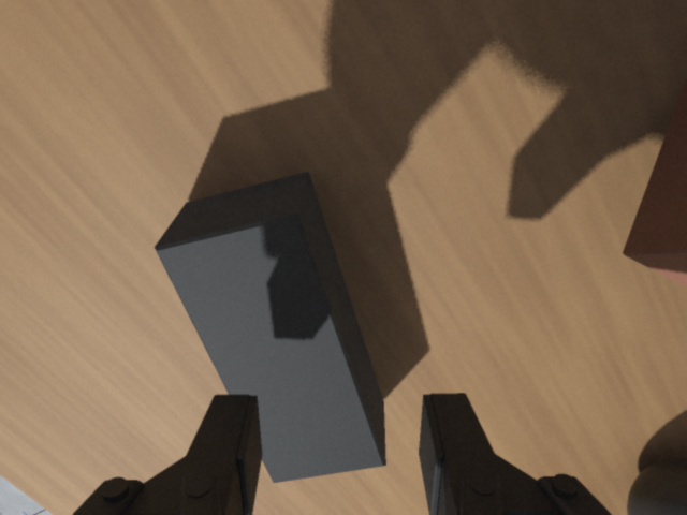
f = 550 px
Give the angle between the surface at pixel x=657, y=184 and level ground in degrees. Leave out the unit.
90
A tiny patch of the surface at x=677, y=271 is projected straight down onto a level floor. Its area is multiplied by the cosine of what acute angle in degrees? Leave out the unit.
55
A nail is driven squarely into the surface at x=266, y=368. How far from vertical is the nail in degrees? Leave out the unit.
0
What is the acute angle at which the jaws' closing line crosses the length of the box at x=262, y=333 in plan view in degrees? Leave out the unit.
74
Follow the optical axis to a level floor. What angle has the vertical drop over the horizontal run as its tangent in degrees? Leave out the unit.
60
